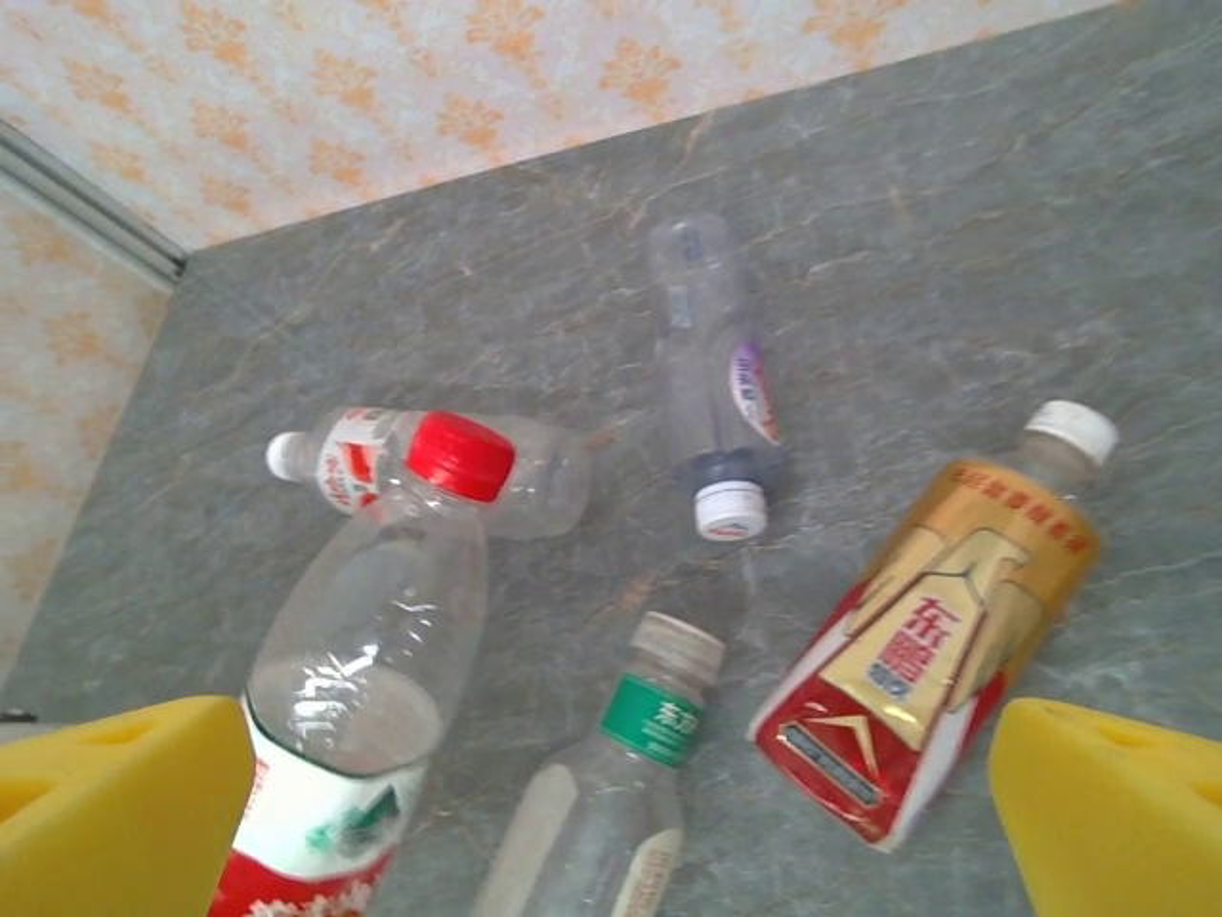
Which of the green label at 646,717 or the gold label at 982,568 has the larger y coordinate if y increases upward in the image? the gold label
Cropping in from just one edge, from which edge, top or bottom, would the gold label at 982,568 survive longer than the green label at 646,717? bottom
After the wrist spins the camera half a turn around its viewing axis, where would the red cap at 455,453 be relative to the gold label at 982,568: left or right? right
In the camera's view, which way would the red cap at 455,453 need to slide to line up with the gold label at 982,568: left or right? right
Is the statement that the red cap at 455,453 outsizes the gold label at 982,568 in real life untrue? yes
